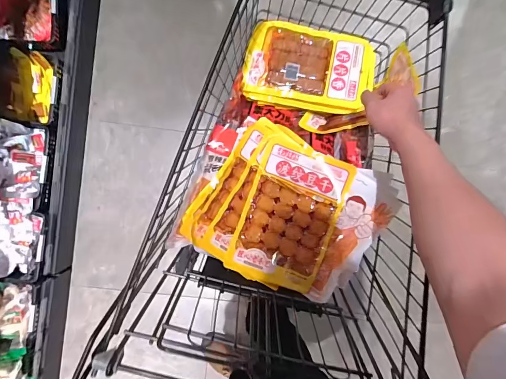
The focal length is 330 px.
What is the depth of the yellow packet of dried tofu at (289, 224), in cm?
59.0
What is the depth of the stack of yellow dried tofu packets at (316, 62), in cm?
68.7
